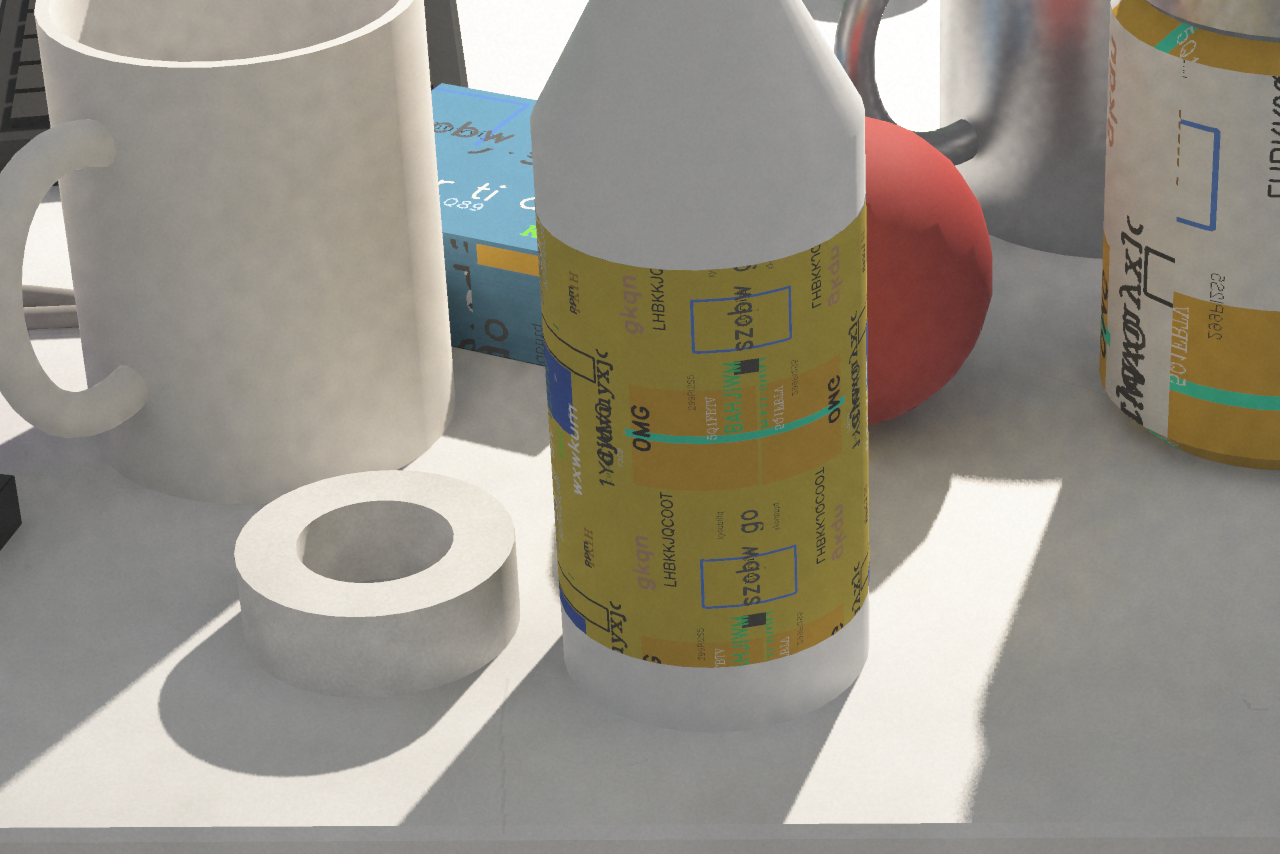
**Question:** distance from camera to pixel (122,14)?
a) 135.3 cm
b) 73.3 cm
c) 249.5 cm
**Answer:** b) 73.3 cm

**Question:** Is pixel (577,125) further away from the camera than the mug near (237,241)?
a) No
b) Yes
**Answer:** a) No

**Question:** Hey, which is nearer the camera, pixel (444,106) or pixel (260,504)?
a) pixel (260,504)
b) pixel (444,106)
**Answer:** a) pixel (260,504)

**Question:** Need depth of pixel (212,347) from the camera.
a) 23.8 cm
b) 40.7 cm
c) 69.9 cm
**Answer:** c) 69.9 cm

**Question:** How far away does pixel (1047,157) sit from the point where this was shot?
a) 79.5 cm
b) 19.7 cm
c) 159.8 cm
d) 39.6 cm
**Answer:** a) 79.5 cm

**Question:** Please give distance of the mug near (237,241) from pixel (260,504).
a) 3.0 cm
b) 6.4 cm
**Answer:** b) 6.4 cm

